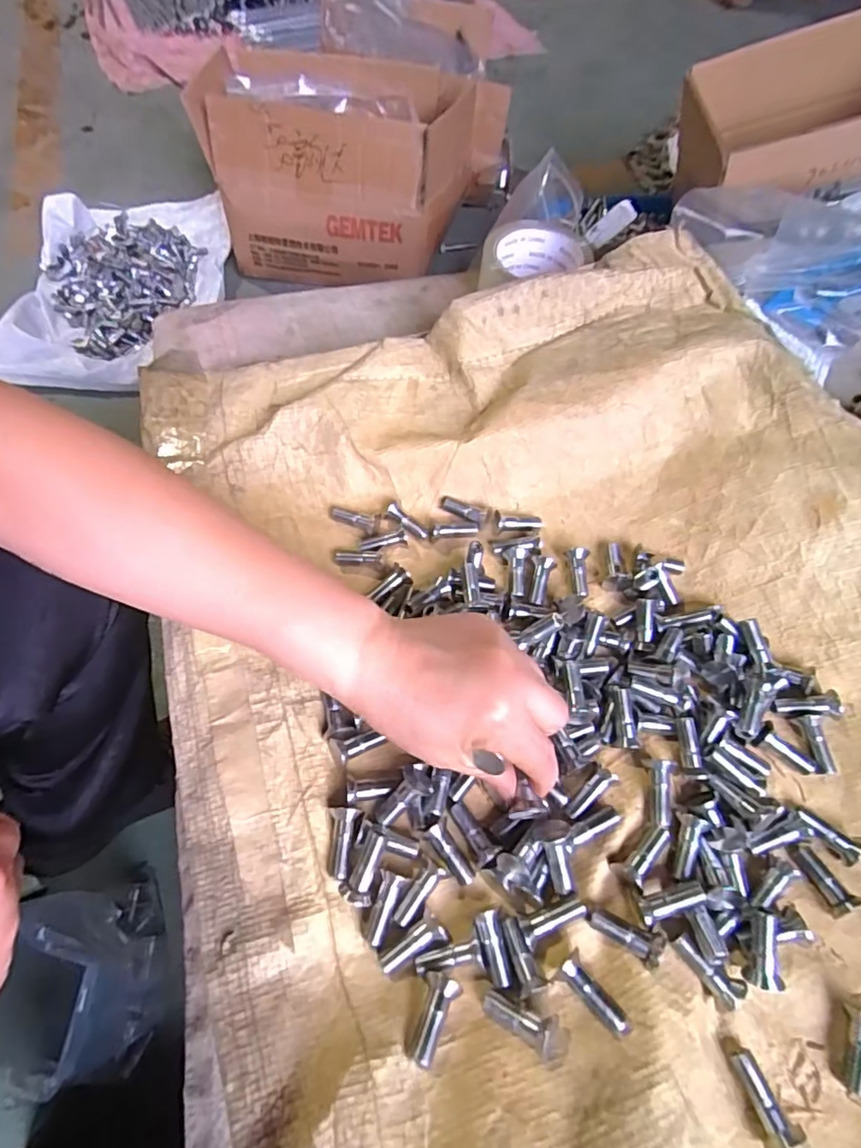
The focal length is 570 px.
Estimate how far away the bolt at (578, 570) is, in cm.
41.0
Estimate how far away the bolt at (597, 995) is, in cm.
27.5
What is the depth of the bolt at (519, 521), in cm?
43.0
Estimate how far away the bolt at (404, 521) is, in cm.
42.6
